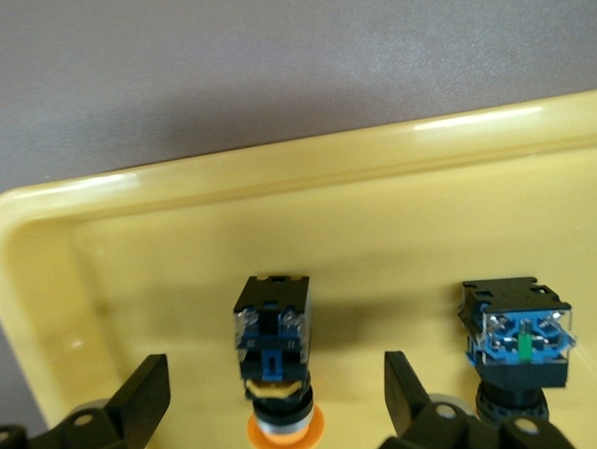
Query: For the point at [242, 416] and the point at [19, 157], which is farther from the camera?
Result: point at [242, 416]
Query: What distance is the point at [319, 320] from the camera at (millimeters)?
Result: 186
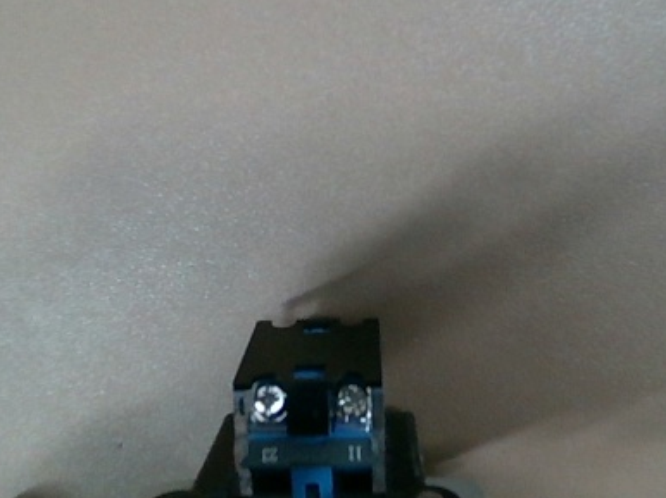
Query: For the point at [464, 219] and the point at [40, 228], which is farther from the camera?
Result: point at [40, 228]
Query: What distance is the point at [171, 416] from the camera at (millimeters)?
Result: 182
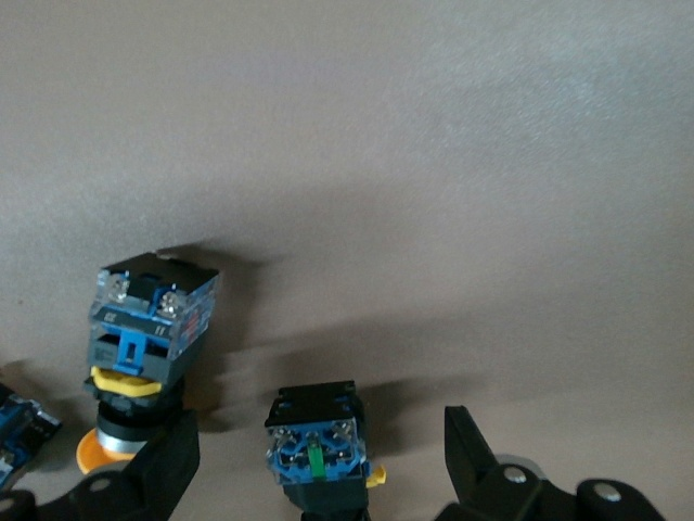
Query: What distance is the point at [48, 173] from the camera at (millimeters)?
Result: 162
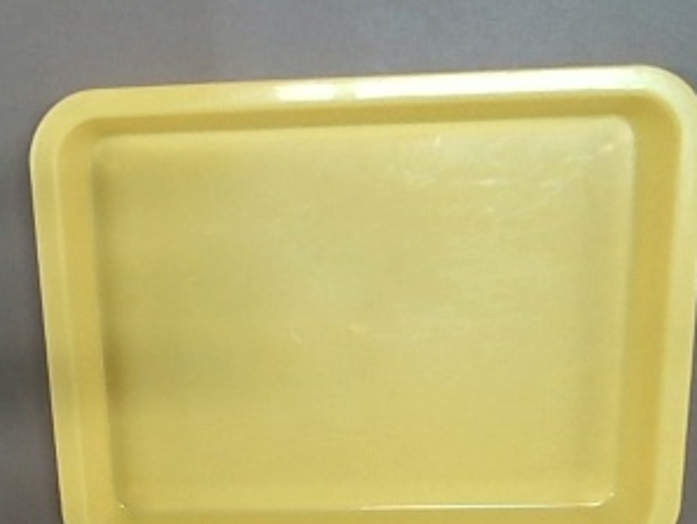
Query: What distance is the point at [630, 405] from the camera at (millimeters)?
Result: 509
